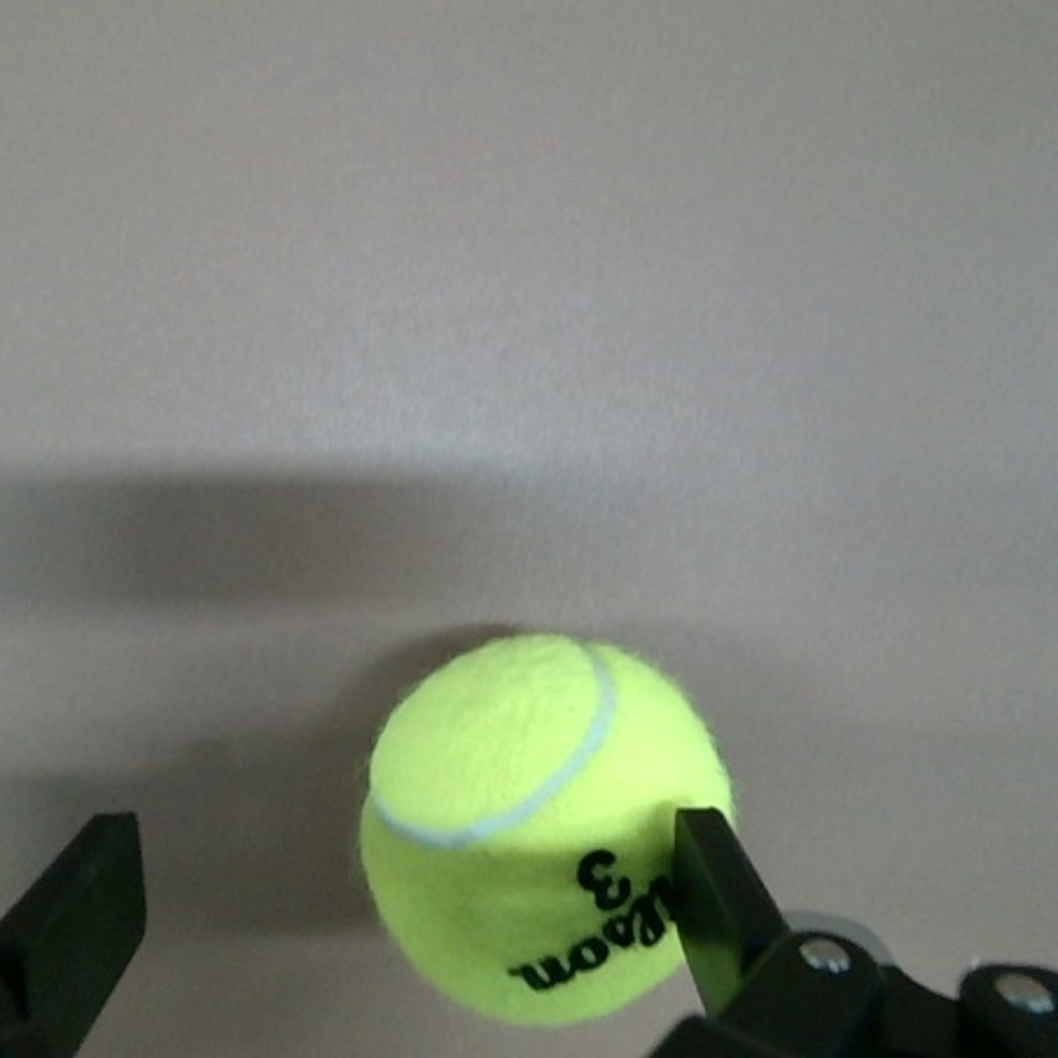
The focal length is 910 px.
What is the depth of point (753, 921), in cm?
11.4
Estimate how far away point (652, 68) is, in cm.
20.4
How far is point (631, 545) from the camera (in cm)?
20.2
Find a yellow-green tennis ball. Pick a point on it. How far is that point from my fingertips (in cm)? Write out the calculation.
Where the fingertips would meet: at (408, 830), depth ~ 16.4 cm
Yellow-green tennis ball: at (533, 776), depth ~ 15.0 cm
Ahead = object depth - fingertip depth = 15.0 - 16.4 = -1.4 cm
Right of the fingertips ~ 2.2 cm
Down from the fingertips ~ -1.4 cm
Straight-line distance = sqrt(ahead**2 + right**2 + down**2) = sqrt((-1.4)**2 + 2.2**2 + (-1.4)**2) = 3.0 cm
